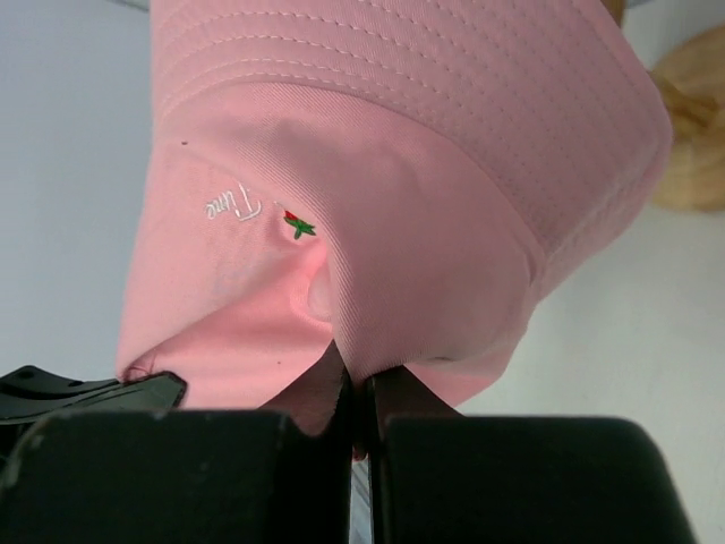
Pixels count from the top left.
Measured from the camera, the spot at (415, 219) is 0.122 m away.
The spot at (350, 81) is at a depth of 0.121 m.
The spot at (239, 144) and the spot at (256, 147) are 0.007 m apart.
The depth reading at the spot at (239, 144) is 0.125 m.
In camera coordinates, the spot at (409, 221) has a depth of 0.121 m.
